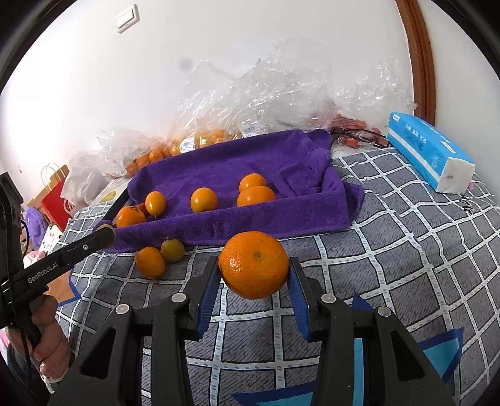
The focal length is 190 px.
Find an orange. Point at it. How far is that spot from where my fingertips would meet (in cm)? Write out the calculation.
Where the fingertips would meet: pixel (255, 265), depth ~ 12.9 cm
Orange: pixel (252, 259), depth ~ 10.1 cm
Forward = object depth - fingertip depth = 10.1 - 12.9 = -2.8 cm
Right of the fingertips ~ -0.2 cm
Down from the fingertips ~ -1.1 cm
Straight-line distance = sqrt(forward**2 + right**2 + down**2) = sqrt((-2.8)**2 + (-0.2)**2 + (-1.1)**2) = 3.0 cm
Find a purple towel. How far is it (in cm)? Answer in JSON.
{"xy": [313, 202], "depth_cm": 16.4}
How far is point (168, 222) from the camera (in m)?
0.18
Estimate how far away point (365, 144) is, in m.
0.29
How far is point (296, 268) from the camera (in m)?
0.10
